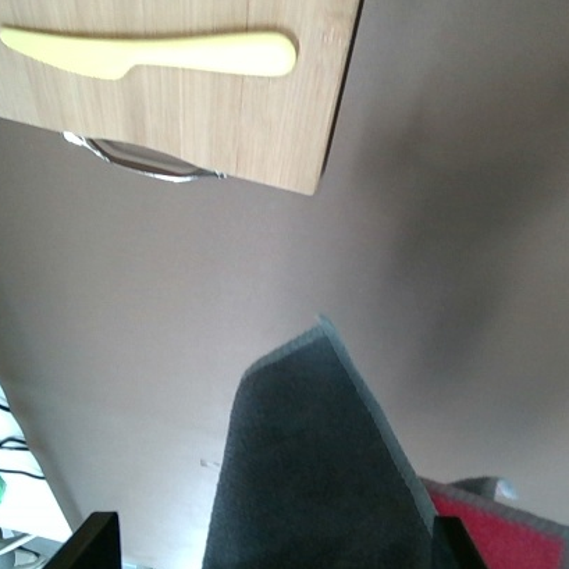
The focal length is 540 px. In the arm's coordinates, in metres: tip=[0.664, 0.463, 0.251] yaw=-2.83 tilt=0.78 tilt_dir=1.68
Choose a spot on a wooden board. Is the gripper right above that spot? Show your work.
Wooden board: pixel (262, 130)
Going straight down, the gripper lands at: (373, 117)
Gap right in the image ~ -0.065 m
Gap up in the image ~ -0.006 m
Image right, in the arm's axes = (cos(yaw), sin(yaw)) = (cos(-2.83), sin(-2.83)) = (-0.952, -0.307)
Image up, in the arm's axes = (-sin(yaw), cos(yaw)) = (0.307, -0.952)
Move = gap right * image right + gap up * image up = -0.065 * (-0.952, -0.307) + (-0.006) * (0.307, -0.952) = (0.060, 0.026) m
Goal = tip + move = (0.664, 0.463) + (0.060, 0.026) = (0.724, 0.489) m
Length of the move = sqrt(0.060**2 + 0.026**2) = 0.065 m
Lined up (within 0.02 m)? 0.065 >= 0.02, so no
